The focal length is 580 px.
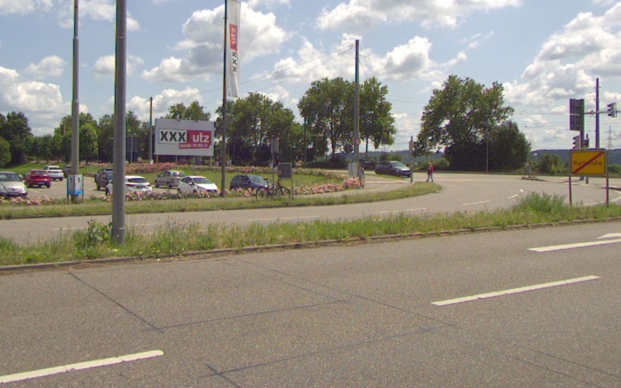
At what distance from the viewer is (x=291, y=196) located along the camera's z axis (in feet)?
86.8

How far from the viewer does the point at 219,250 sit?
336 inches

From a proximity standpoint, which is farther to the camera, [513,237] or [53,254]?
[513,237]

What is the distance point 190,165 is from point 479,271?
68832 millimetres

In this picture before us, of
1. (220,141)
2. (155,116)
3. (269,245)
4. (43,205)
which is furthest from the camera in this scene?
(155,116)

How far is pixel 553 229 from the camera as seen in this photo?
12273 millimetres

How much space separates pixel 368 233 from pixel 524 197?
6.89 metres

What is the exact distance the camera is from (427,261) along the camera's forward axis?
824 centimetres

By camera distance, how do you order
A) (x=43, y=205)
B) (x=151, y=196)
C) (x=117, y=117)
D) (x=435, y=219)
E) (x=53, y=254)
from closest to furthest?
(x=53, y=254), (x=117, y=117), (x=435, y=219), (x=43, y=205), (x=151, y=196)

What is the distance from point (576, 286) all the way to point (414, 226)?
4487mm

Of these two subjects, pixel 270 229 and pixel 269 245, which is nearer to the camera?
pixel 269 245

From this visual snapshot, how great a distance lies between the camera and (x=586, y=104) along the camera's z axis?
50.2m

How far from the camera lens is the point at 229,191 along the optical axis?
2571 centimetres

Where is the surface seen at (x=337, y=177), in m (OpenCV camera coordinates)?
(1.71, -1.13, 40.41)

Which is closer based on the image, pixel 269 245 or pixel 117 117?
pixel 117 117

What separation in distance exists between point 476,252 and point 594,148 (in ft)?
30.7

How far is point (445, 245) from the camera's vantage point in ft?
32.1

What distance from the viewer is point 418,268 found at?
779 centimetres

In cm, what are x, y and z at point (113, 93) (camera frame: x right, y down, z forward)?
(-297, -145, 837)

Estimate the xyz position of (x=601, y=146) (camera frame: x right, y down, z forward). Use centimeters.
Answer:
(745, -124, 1643)

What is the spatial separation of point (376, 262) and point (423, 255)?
993 millimetres

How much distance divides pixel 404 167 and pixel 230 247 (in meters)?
48.5

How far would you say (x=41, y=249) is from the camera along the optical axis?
7.37m
